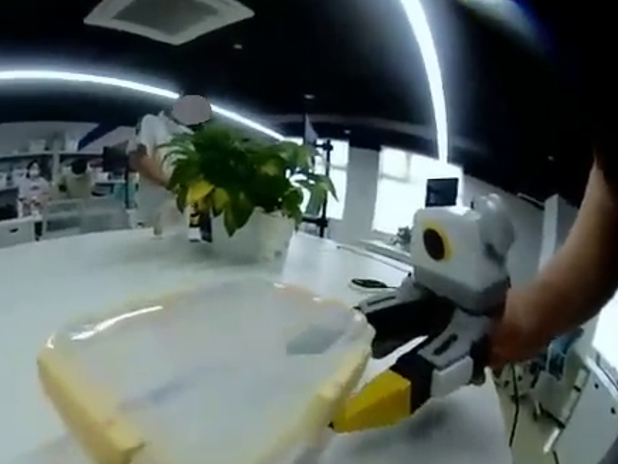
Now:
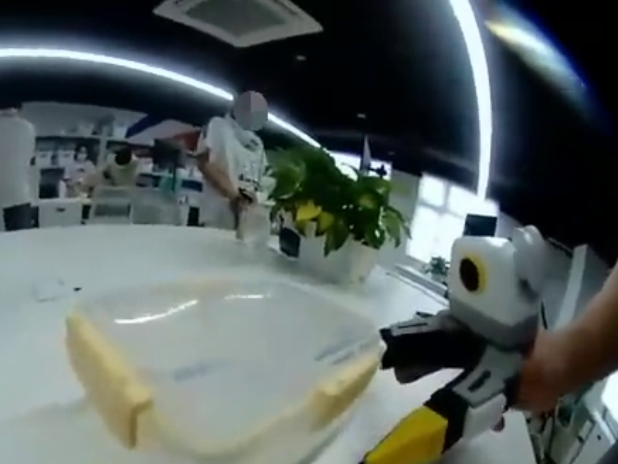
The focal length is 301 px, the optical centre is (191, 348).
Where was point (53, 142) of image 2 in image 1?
[7, 163]
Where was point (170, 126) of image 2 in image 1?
[121, 133]
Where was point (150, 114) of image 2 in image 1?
[101, 123]
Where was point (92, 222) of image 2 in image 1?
[45, 237]
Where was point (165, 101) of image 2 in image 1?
[111, 108]
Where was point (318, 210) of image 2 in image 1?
[210, 187]
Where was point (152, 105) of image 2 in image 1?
[99, 114]
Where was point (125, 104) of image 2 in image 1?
[72, 116]
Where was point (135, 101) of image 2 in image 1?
[81, 112]
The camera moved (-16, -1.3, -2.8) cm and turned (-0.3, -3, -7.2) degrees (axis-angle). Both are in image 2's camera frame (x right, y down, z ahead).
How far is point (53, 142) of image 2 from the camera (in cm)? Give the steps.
In image 1: (7, 163)
Lens distortion: too large to triangulate
Estimated depth: about 362.2 cm
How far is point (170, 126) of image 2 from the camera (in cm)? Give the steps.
In image 1: (121, 133)
Lens distortion: too large to triangulate
Estimated depth: about 455.8 cm
